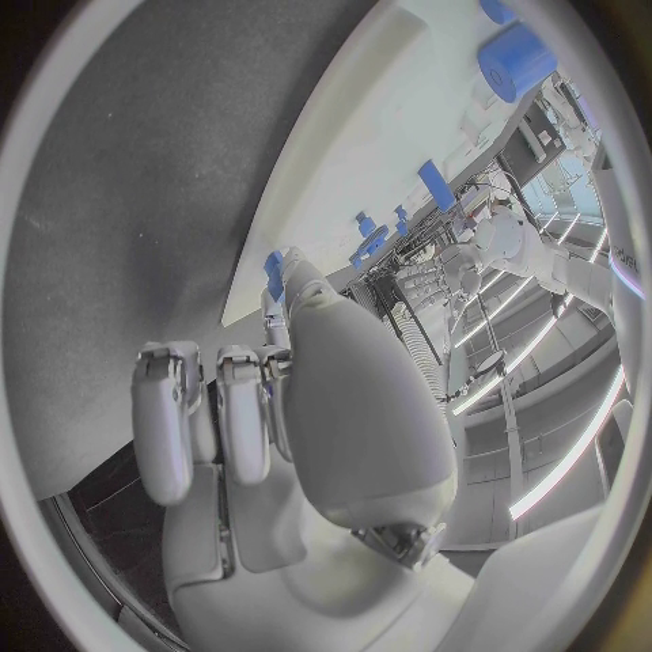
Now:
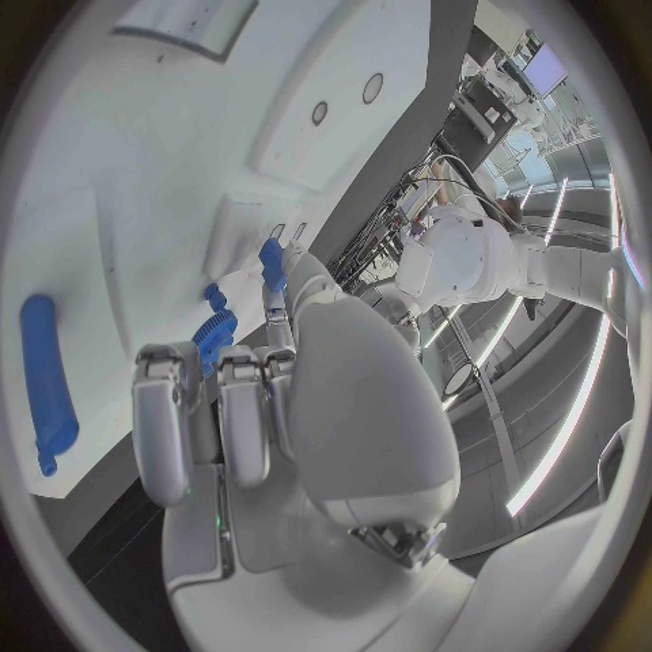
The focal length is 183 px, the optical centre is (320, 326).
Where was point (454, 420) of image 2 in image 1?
[469, 425]
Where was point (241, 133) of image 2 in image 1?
[450, 151]
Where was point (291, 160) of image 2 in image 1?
[452, 165]
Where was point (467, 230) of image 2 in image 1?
[513, 222]
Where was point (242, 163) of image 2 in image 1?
[443, 160]
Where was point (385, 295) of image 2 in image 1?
[461, 251]
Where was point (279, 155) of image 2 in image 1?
[452, 162]
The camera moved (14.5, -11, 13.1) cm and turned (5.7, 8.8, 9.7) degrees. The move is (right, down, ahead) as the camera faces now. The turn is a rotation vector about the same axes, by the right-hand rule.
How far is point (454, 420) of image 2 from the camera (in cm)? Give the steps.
Same point in image 1: (469, 425)
Lens distortion: too large to triangulate
Estimated depth: about 271.1 cm
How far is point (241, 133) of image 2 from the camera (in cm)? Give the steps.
Same point in image 1: (450, 151)
Lens distortion: too large to triangulate
Estimated depth: about 6.4 cm
